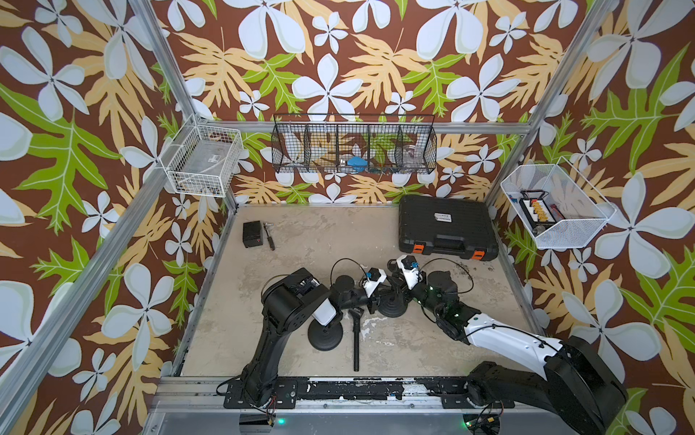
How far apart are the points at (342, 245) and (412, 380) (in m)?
0.532
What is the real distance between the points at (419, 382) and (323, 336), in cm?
31.6
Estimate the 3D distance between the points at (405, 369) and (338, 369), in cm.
20.3
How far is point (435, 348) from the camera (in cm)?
84.5
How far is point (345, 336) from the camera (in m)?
0.864
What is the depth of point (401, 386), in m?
0.774
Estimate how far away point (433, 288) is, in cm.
64.7
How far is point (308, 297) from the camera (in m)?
0.569
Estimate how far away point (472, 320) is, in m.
0.609
